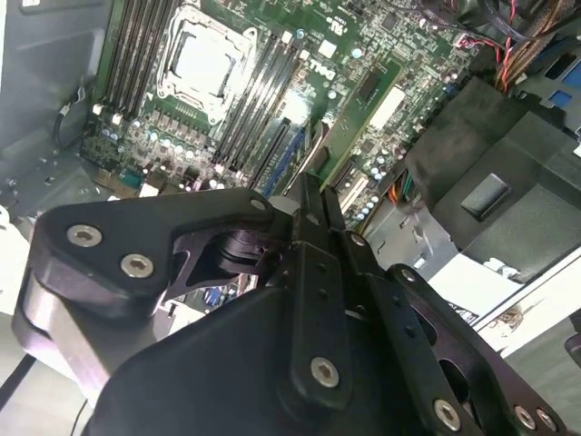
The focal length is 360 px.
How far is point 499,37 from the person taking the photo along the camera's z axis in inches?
12.25

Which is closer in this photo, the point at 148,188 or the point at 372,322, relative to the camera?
the point at 372,322

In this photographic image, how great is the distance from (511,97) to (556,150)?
2.26 inches

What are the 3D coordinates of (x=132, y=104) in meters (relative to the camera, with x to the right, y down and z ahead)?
(-0.160, -0.115, 0.365)

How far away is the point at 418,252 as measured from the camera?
31.8 centimetres

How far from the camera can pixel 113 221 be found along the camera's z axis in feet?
0.259

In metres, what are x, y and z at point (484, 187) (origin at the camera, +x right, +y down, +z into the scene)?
(0.140, -0.020, 0.256)

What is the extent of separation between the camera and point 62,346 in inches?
2.82

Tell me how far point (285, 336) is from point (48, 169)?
349mm

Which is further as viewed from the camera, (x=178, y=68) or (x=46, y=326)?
(x=178, y=68)

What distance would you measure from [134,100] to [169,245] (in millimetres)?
332

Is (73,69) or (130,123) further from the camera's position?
(130,123)

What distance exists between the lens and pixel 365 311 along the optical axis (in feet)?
0.312

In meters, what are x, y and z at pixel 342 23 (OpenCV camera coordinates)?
(0.047, -0.171, 0.317)

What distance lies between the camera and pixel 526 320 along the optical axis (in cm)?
52.7

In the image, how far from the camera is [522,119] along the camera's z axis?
0.239m

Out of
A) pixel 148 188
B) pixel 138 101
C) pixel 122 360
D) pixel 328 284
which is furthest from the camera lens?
pixel 148 188

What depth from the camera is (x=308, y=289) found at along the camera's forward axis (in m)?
0.082

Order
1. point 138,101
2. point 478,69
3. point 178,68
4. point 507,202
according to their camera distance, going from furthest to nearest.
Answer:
point 138,101 → point 178,68 → point 478,69 → point 507,202

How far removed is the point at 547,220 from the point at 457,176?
0.065 m

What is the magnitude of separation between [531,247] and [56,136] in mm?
410

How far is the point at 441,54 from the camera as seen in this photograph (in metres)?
0.326

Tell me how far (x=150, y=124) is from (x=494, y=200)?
0.331 metres
